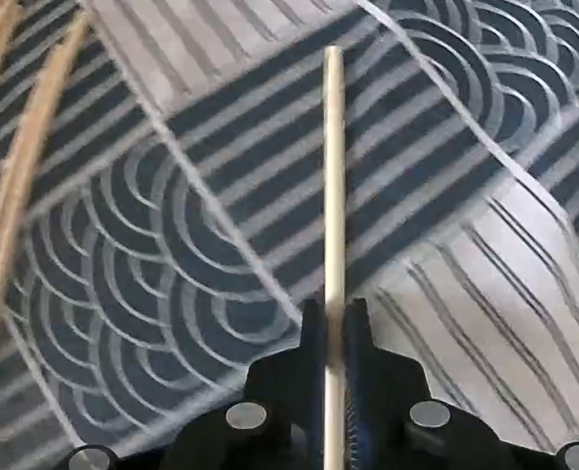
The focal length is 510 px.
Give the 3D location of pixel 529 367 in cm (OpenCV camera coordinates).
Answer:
(6.5, 3.8, 12.3)

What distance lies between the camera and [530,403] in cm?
12.2

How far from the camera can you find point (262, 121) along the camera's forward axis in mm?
142

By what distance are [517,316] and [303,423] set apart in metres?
0.074

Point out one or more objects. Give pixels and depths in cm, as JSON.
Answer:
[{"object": "tablecloth", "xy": [572, 57], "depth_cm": 13.9}]

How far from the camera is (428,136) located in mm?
138

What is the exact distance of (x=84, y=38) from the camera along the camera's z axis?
0.153m

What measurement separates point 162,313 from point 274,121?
0.062m

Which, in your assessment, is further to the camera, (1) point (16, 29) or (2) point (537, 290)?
(1) point (16, 29)

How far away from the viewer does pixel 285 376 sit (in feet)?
0.315

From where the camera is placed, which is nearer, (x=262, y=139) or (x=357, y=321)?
(x=357, y=321)

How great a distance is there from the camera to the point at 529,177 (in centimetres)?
13.3

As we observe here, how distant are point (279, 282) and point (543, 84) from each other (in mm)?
101

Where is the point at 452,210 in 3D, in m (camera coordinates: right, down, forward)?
(0.045, -0.006, 0.133)

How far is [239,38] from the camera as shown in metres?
0.148

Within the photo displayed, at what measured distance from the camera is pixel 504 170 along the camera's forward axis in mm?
134

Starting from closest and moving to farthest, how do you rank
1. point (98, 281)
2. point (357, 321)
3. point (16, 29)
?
point (357, 321), point (98, 281), point (16, 29)
